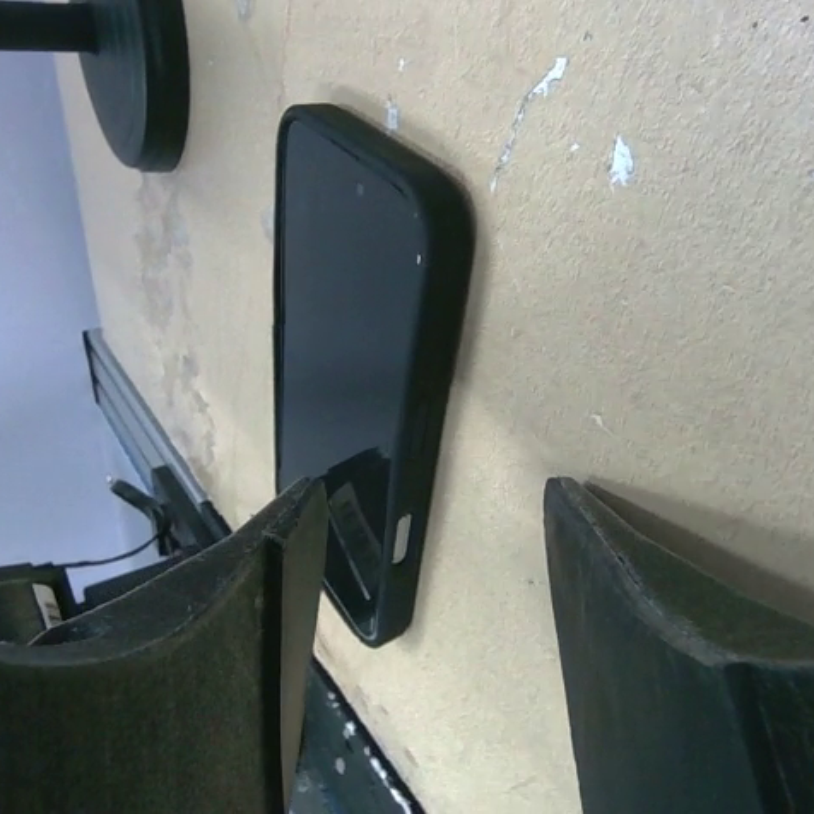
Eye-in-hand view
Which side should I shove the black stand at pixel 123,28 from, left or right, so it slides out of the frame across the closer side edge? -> right
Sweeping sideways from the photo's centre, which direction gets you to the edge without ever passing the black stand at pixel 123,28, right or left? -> right
